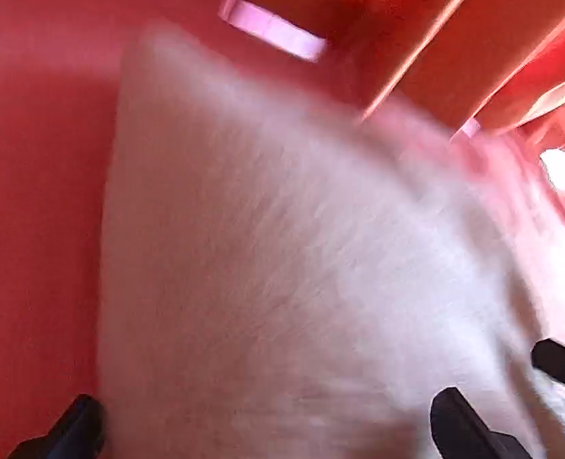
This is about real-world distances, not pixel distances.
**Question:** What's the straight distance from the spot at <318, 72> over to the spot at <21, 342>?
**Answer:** 33.8 centimetres

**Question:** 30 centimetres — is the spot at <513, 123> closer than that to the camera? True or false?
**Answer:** false

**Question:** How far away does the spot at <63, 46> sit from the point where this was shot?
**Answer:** 22.2 centimetres

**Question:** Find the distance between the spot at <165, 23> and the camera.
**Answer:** 29.6 centimetres

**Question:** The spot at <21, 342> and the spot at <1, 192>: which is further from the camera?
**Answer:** the spot at <1, 192>

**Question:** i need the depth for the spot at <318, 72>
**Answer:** 37.2 centimetres

